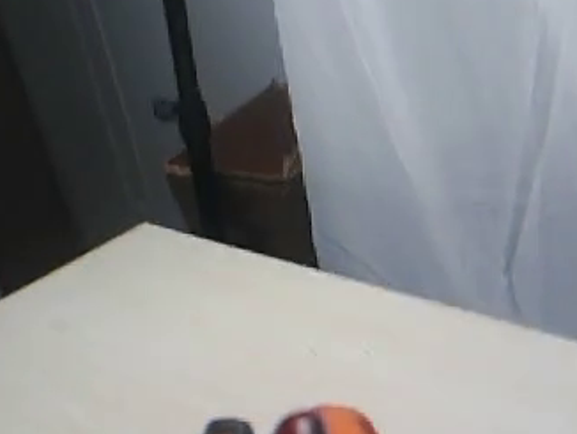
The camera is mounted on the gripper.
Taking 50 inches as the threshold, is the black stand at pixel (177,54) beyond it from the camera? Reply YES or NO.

NO.

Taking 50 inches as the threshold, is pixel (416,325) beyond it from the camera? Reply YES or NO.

NO.

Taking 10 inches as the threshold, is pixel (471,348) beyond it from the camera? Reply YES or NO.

YES.

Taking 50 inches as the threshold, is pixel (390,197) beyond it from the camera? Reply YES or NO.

NO.

